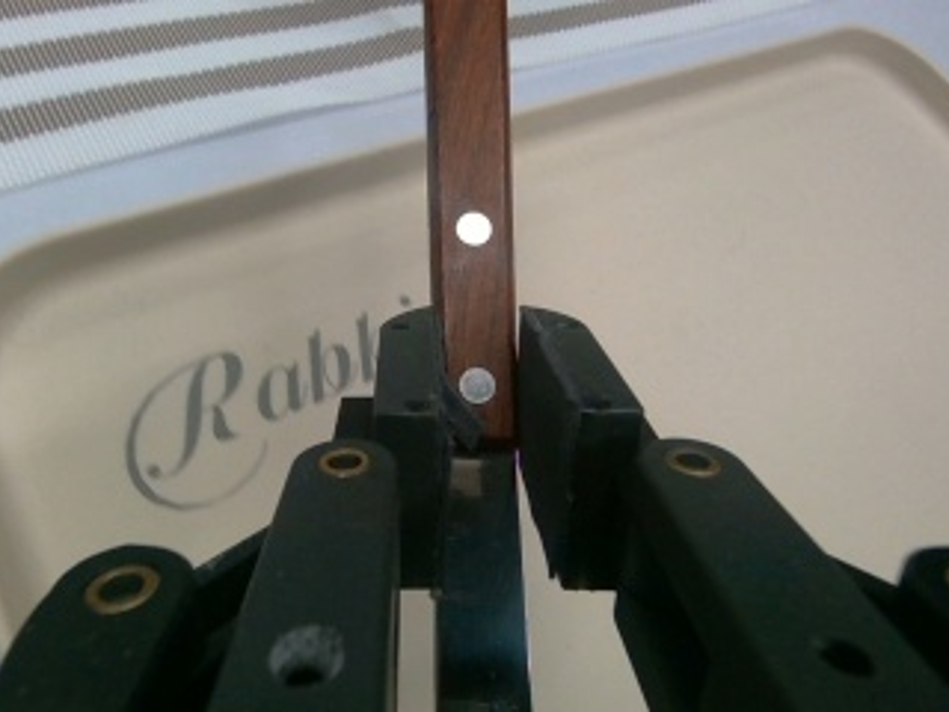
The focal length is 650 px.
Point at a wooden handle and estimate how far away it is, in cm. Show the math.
Position in the image: (467, 286)
Opposite edges: (432, 223), (509, 221)
Span in the image = √((509 − 432)² + (223 − 221)²) = 77 px
Actual span ≈ 1.2 cm
Distance = focal length × actual span ÷ span in the image = 650 × 1.2 ÷ 77 = 10.1 cm
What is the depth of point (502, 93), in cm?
10.1
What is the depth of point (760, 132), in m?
0.243
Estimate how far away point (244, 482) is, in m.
0.138
